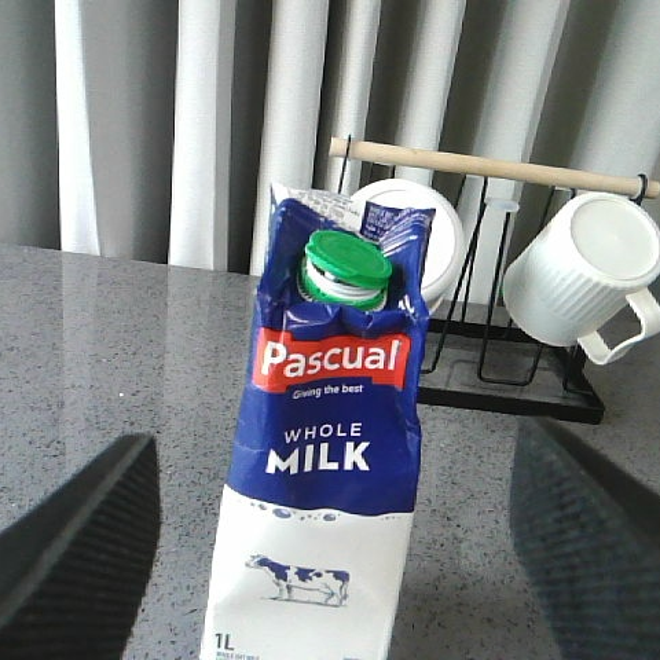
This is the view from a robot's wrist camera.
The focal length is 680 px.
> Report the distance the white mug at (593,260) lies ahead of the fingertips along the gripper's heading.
about 12.7in
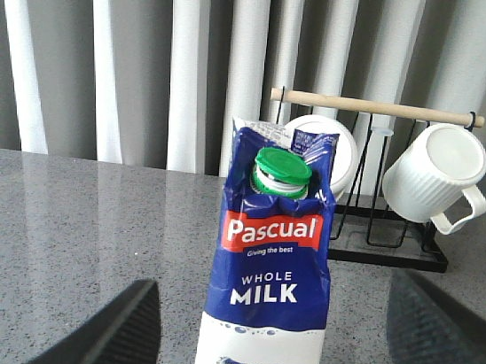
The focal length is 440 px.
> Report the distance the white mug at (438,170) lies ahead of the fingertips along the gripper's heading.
about 12.6in
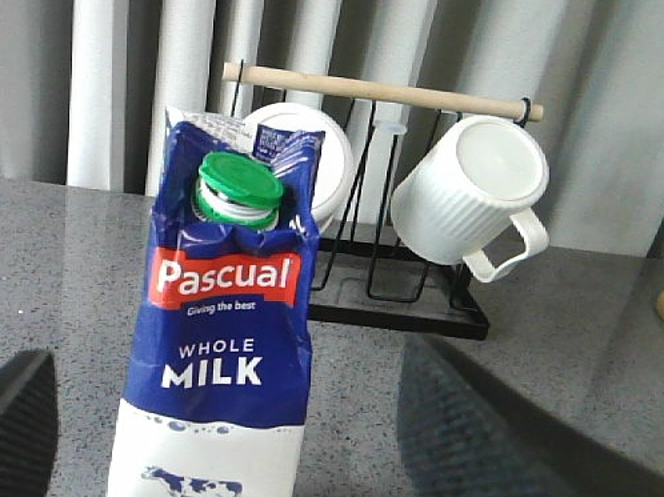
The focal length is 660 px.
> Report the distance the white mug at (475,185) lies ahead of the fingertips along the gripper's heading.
about 12.6in
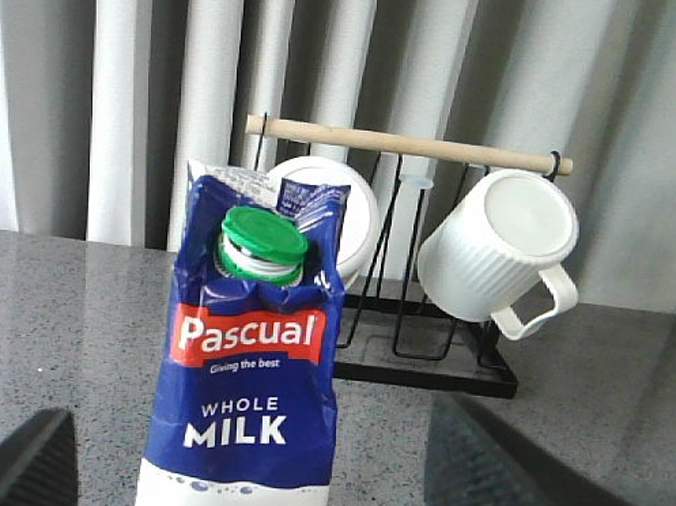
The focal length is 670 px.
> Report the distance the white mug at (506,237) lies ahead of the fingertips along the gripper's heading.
about 12.7in
